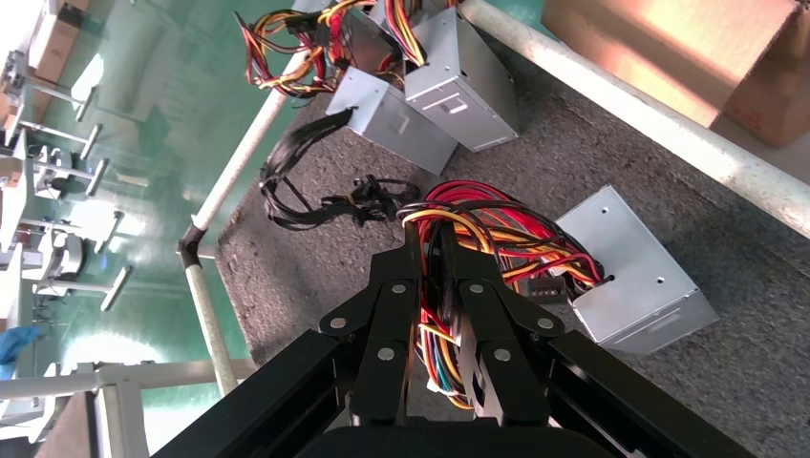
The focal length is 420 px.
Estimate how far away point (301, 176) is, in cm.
76.9
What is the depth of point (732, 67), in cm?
33.2
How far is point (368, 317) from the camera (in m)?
0.11
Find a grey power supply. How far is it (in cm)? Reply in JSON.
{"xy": [459, 90], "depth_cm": 41.6}
